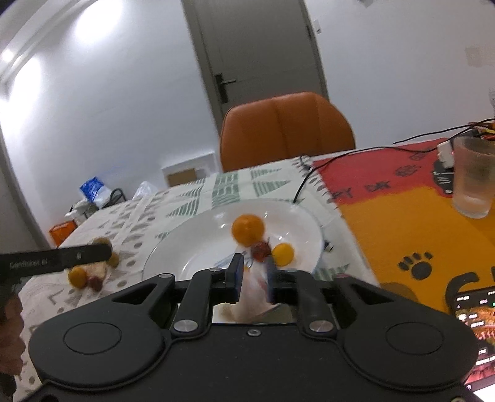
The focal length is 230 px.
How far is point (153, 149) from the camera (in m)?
1.74
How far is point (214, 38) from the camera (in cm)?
137.8
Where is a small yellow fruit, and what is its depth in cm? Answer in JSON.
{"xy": [282, 253], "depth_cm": 24.2}
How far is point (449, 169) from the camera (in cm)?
34.4
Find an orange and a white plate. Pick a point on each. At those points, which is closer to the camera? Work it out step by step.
Orange: at (248, 228), depth ≈ 28.0 cm
White plate: at (203, 243), depth ≈ 31.2 cm
Depths: 28.0 < 31.2
Closer: orange
